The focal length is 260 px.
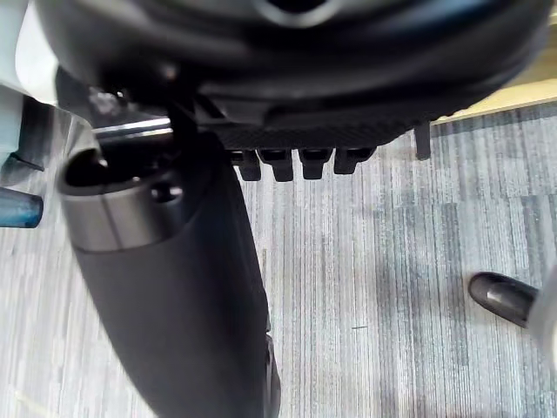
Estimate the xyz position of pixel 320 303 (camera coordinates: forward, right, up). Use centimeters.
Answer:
(60.6, 8.5, -20.8)

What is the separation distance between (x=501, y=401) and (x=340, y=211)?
1.482ft

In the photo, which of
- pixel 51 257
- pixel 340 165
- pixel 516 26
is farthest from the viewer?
pixel 51 257

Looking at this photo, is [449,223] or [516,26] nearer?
[516,26]

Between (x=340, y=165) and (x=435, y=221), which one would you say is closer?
(x=340, y=165)

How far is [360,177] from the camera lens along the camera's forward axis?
2.016 feet

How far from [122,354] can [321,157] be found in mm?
95

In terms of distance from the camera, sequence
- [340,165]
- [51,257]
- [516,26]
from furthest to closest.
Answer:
1. [51,257]
2. [340,165]
3. [516,26]

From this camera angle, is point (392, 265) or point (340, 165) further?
point (392, 265)

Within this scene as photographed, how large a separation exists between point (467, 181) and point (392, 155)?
155 millimetres

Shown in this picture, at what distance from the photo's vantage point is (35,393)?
3.702ft

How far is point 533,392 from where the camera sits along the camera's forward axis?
0.43 metres

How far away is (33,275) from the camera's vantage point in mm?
1312

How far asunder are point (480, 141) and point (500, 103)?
10.0 centimetres

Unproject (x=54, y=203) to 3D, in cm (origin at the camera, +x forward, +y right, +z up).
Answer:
(133.0, -119.1, 5.8)

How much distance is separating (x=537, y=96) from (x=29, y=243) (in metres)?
2.09

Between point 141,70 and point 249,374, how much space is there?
0.06m

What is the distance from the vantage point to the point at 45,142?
1393mm

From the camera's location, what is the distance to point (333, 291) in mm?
597

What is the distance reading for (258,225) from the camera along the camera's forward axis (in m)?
0.72

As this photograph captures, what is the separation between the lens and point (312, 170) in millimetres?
135

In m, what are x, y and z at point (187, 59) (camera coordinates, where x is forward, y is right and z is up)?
(0.040, -0.015, 0.024)

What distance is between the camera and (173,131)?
1.75 inches
